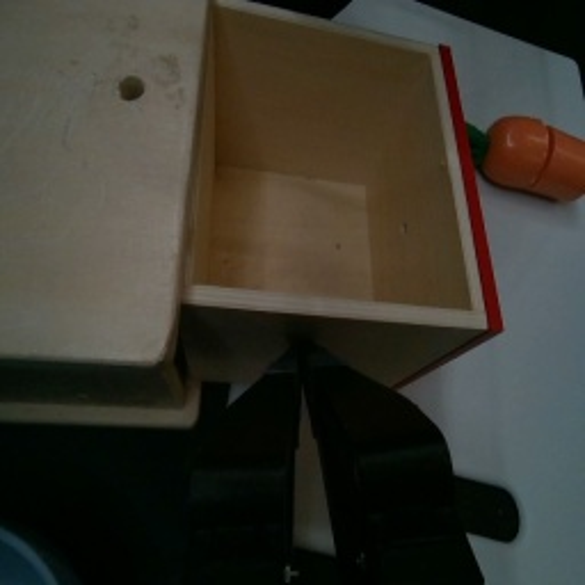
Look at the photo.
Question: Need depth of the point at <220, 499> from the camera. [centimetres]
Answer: 6.9 cm

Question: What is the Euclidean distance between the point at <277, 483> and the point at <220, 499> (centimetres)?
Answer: 1.1 cm

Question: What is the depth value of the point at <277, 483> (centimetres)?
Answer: 7.0 cm

